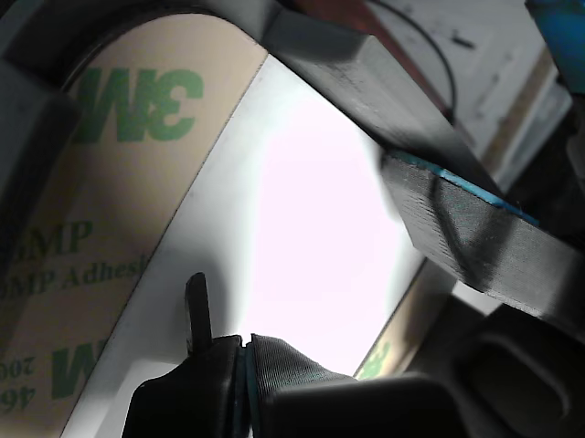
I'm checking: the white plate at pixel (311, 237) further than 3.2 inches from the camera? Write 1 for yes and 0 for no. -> 1
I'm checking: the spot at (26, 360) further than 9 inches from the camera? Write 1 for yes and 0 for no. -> 0
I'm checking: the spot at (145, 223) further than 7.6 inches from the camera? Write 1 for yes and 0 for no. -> 0
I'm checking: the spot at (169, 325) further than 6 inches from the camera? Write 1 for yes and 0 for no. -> 0
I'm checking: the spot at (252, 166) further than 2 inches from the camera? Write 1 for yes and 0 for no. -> 1
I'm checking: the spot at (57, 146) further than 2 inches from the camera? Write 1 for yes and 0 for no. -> 1
